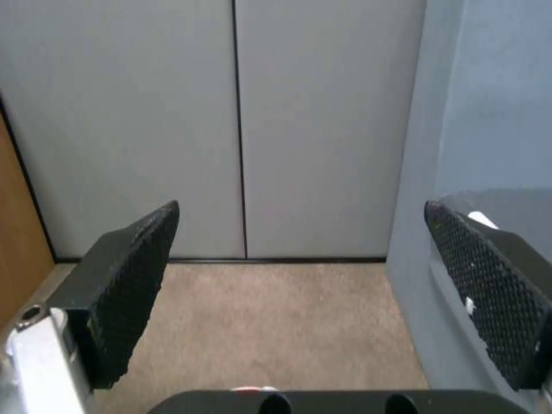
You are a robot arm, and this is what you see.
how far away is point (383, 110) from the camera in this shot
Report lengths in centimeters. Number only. 66.4
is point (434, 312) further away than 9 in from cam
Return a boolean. true
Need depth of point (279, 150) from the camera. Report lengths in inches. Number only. 28.0
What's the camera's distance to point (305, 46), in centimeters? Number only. 61.1
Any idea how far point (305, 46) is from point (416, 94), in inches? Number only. 10.1
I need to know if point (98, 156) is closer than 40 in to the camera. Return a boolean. true
